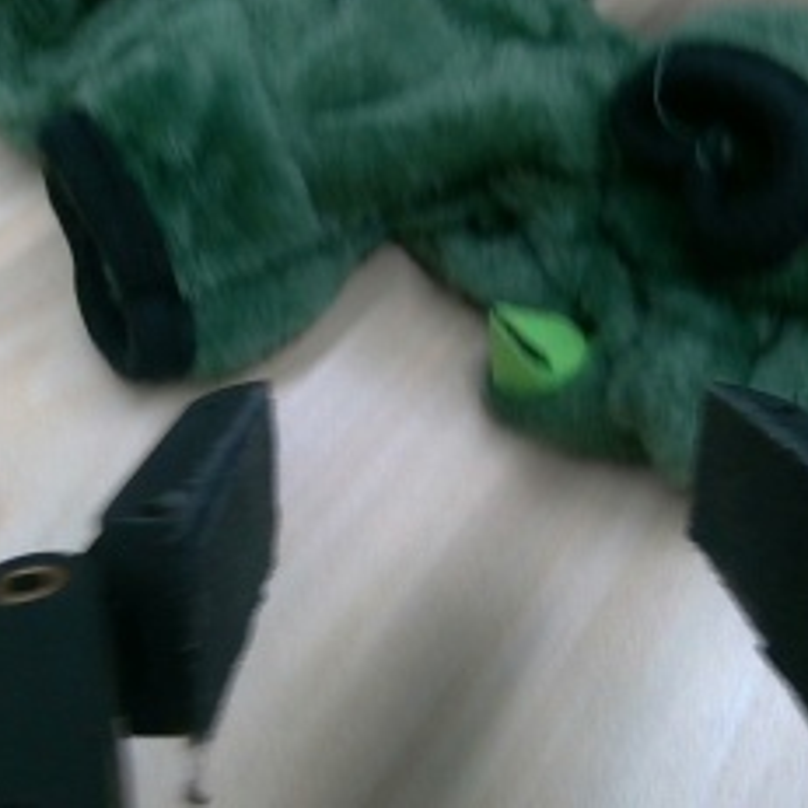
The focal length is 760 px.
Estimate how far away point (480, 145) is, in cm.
15.0
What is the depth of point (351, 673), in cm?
13.0
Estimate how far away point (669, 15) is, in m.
0.23
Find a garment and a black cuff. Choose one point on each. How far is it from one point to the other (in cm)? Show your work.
Garment: at (519, 180), depth ≈ 15.4 cm
Black cuff: at (117, 267), depth ≈ 13.9 cm
Offset across the image ≈ 7.8 cm
Depth offset = 15.4 - 13.9 = 1.5 cm
Total distance = √(offset across the image² + depth offset²) = √(7.8² + 1.5²) = 7.9 cm
